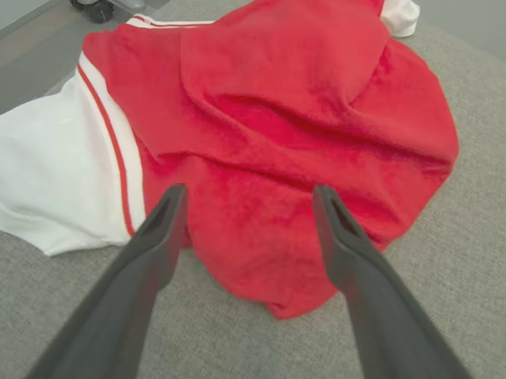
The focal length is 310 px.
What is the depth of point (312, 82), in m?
0.153
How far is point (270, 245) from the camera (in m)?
0.135
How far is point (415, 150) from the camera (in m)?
0.160
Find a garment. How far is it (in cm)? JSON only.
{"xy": [279, 105], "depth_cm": 15.4}
